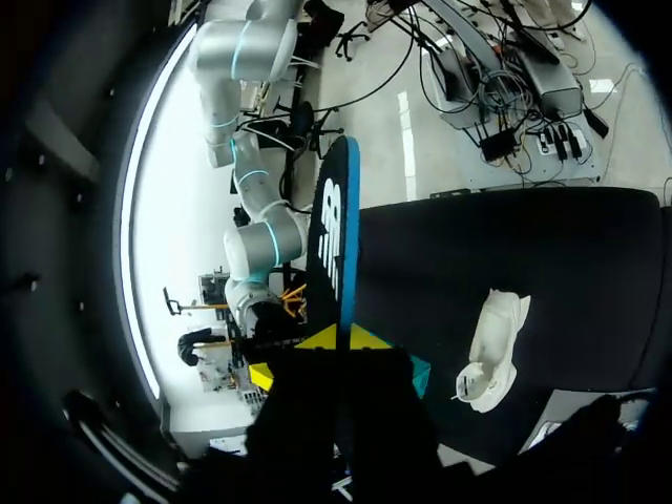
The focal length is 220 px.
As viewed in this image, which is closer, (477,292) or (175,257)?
(477,292)

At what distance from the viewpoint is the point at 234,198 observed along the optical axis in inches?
109.00

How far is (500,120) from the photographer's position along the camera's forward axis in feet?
2.436

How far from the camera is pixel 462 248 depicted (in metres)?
0.431

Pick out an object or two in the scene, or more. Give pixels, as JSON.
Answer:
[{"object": "insole", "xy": [336, 243]}]

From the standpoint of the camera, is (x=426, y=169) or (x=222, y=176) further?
(x=222, y=176)

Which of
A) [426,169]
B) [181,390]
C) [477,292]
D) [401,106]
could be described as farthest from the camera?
[181,390]

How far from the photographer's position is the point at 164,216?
7.298ft

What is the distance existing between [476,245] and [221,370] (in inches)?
140.71

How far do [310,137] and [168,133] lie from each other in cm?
211.5

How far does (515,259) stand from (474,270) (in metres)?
0.098

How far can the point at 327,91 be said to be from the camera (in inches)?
95.64

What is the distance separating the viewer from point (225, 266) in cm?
273.6

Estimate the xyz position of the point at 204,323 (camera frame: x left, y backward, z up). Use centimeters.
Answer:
(191.4, -254.2, -107.7)

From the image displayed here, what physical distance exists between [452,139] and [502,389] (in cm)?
135.2

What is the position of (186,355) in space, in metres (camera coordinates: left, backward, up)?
(1.709, -1.788, -1.199)

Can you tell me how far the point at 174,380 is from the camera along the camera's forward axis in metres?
2.188

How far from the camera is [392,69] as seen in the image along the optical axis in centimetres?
149.1
